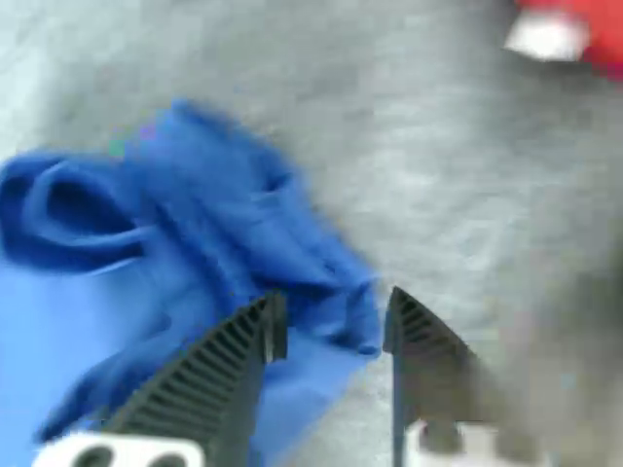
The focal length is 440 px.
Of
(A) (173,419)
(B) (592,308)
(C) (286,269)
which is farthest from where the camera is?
(B) (592,308)

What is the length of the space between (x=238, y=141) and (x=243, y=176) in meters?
0.01

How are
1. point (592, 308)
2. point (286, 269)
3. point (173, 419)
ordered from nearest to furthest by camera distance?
point (173, 419), point (286, 269), point (592, 308)

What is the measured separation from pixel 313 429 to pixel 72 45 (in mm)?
192

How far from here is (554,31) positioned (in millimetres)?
144

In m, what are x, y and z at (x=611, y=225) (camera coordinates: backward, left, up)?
(-0.184, -0.125, 0.004)

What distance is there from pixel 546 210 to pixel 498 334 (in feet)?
0.19

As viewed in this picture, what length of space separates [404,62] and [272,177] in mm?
67

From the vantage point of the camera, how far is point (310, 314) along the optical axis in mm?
171

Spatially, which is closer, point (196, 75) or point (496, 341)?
point (196, 75)

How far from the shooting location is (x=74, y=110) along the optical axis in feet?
0.57

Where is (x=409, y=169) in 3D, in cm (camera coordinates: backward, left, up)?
(-17.8, -4.0, 2.6)

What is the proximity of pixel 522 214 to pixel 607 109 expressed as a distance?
2.01 inches

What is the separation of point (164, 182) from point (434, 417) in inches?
4.65

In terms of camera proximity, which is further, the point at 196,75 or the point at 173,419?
the point at 196,75

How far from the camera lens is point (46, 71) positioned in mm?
170

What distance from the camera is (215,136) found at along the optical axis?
156 mm

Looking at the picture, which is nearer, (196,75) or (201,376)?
(201,376)

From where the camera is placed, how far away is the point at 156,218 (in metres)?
0.16

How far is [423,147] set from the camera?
0.578 feet

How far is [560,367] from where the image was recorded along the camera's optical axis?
19.9cm

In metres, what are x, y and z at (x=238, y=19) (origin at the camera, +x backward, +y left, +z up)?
(-0.165, 0.027, 0.080)

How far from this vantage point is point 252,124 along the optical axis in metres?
0.17
